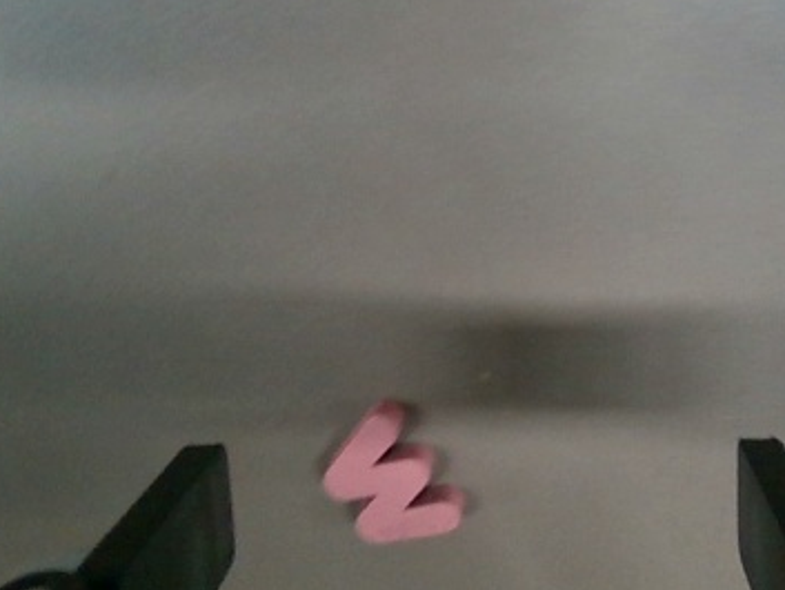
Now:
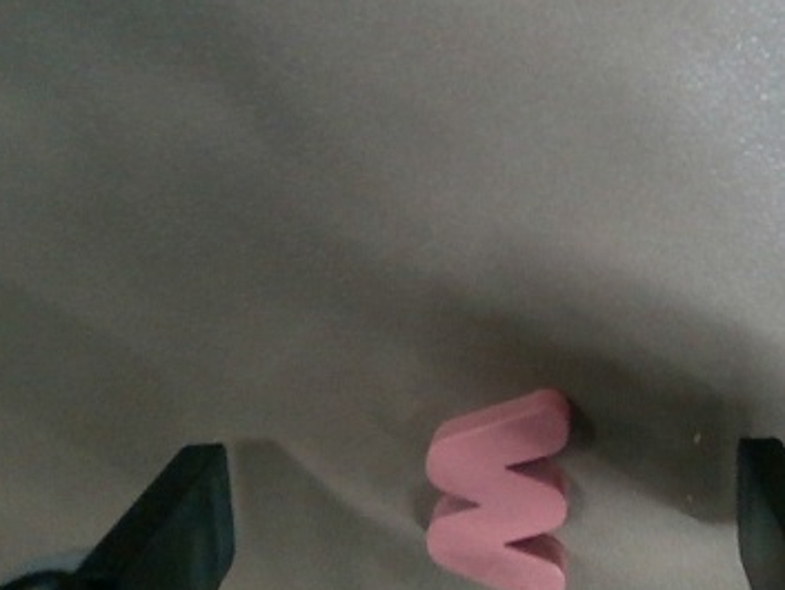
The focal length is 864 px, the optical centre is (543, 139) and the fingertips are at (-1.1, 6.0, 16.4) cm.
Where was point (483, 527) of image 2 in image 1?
[386, 506]
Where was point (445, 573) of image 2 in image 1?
[378, 545]
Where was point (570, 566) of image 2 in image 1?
[462, 497]
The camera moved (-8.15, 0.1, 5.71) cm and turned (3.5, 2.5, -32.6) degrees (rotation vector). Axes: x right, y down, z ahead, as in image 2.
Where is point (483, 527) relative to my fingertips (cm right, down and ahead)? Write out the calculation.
Match in image 1: (386, 506)
Lens distortion: small
With the camera's turn undone = (386, 506) rotated by (-3.5, -2.5, 32.6) degrees = (149, 412)
Parallax in x = 149 − 483 = -334 px
Pixels from centre = 149 − 543 = -394 px
Depth = (focal length × move right − pixels from centre × move ahead) / parallax = (864 × (-8.15) − (-394) × 5.71) / (-334) = (-7041.6 − (-2249.74)) / (-334) = -4791.86 / (-334) = 14.3 cm
Right of the camera = (x − centre x) × depth / focal length = (483 − 543) × 14.3 / 864 = -1.0 cm
Down from the camera = (y − centre y) × depth / focal length = (527 − 139) × 14.3 / 864 = 6.4 cm
From the fingertips = (right, down, depth) − fingertips = (-1.0, 6.4, 14.3) − (-1.1, 6.0, 16.4) = (0.1, 0.4, -2.1) cm
Is that point where the fingertips would close? yes
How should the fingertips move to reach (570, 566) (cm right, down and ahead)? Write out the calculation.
Match in image 1: (462, 497)
Lens distortion: small
With the camera's turn undone = (462, 497) rotated by (-3.5, -2.5, 32.6) degrees = (221, 446)
Parallax in x = 221 − 570 = -349 px
Pixels from centre = 221 − 543 = -322 px
Depth = (focal length × move right − pixels from centre × move ahead) / parallax = (864 × (-8.15) − (-322) × 5.71) / (-349) = (-7041.6 − (-1838.62)) / (-349) = -5202.98 / (-349) = 14.9 cm
Right of the camera = (x − centre x) × depth / focal length = (570 − 543) × 14.9 / 864 = 0.5 cm
Down from the camera = (y − centre y) × depth / focal length = (566 − 139) × 14.9 / 864 = 7.4 cm
From the fingertips = (right, down, depth) − fingertips = (0.5, 7.4, 14.9) − (-1.1, 6.0, 16.4) = (1.6, 1.4, -1.5) cm
Is that point where the fingertips would close? maybe
